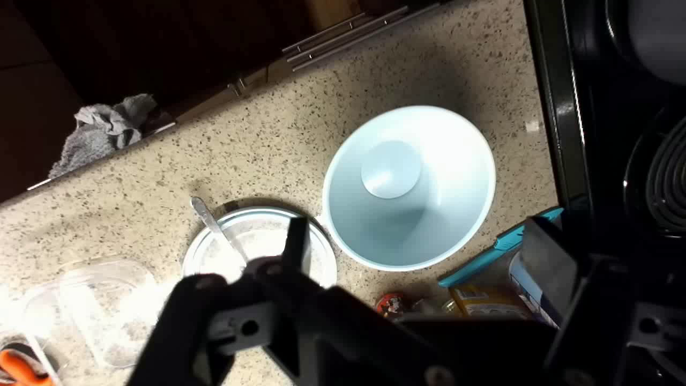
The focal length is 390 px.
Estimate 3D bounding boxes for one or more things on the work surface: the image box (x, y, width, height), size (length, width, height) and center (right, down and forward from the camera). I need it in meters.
light blue bowl: [323, 106, 173, 165], [0.180, 0.171, 0.078], [0.066, -0.011, 0.445] m

